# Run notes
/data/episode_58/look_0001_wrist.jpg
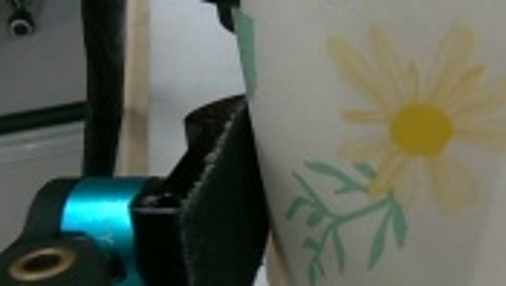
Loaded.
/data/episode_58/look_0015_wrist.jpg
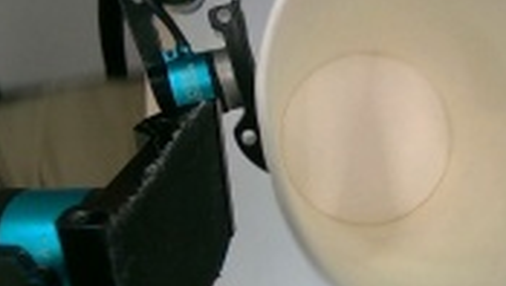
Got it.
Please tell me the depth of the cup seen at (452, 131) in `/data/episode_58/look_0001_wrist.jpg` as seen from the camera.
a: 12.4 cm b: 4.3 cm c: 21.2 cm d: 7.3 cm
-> d
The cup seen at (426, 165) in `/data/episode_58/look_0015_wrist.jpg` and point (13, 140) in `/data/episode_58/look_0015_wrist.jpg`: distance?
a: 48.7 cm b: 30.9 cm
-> b
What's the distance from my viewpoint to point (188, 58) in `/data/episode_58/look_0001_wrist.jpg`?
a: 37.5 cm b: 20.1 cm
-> a
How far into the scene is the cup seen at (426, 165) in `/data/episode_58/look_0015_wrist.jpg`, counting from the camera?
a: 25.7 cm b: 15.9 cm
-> b
